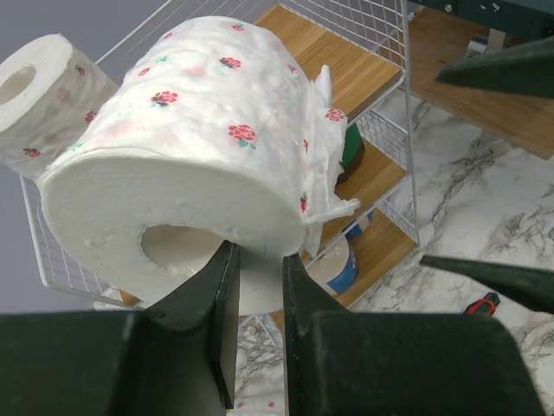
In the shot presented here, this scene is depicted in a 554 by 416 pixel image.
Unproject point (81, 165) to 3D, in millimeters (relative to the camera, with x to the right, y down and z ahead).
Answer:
(-62, -15, 106)

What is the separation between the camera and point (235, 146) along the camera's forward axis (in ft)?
0.36

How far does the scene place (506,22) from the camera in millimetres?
405

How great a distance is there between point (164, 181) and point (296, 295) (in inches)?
2.19

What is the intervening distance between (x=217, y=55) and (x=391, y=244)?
0.54 meters

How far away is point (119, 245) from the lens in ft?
0.45

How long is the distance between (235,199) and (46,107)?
0.20 meters

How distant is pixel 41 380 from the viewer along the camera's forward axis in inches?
1.19

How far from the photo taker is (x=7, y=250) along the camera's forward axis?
635 mm

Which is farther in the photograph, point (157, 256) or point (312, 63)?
point (312, 63)

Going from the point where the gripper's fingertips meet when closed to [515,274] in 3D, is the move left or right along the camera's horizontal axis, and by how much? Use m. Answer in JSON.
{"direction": "right", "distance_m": 0.106}

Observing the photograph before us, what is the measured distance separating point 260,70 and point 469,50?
0.70m

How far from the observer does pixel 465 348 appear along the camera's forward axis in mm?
32

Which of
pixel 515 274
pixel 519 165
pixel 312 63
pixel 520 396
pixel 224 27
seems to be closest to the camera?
pixel 520 396

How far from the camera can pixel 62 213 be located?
0.12 metres

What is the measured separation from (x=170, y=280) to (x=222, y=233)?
0.05m

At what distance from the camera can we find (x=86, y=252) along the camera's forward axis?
0.14m

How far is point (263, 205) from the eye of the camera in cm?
11.4

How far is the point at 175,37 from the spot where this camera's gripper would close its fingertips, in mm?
109

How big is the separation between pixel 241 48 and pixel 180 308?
12.3 centimetres

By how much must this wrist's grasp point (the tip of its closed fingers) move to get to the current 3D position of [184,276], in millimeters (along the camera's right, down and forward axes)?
(-37, 11, 6)

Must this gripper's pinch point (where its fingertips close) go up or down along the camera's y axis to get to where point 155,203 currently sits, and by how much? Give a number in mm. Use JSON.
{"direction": "up", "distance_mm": 22}

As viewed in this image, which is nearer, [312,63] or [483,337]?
[483,337]

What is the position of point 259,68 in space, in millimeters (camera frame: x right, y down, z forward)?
(-9, -64, 150)

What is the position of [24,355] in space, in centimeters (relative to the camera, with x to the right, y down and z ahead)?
(-2.4, 1.3, 3.1)

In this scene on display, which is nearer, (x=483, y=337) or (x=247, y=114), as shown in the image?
(x=483, y=337)

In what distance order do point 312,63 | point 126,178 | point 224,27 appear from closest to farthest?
point 126,178
point 224,27
point 312,63
